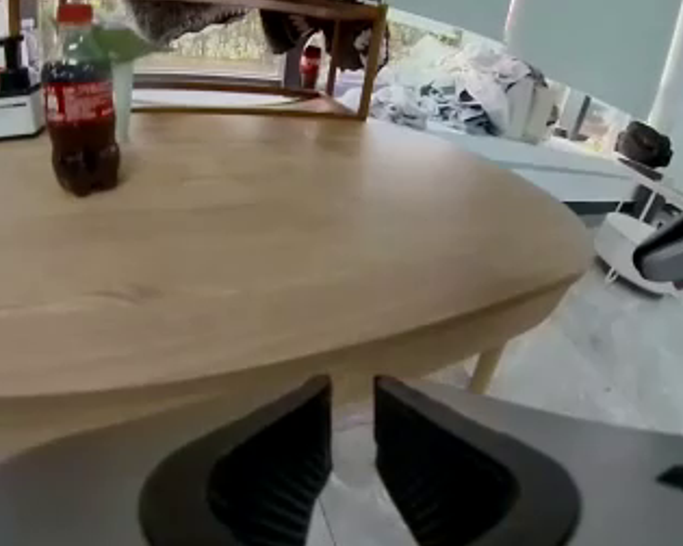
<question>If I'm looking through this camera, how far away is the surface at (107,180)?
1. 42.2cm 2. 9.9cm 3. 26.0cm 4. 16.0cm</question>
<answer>3</answer>
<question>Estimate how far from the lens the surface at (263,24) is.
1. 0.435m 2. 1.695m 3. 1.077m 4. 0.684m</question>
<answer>4</answer>
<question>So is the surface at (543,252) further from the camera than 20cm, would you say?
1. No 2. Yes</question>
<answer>2</answer>
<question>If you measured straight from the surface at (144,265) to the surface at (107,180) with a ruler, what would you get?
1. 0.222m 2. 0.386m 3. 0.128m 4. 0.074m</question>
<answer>3</answer>
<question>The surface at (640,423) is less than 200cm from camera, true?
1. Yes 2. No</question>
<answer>1</answer>
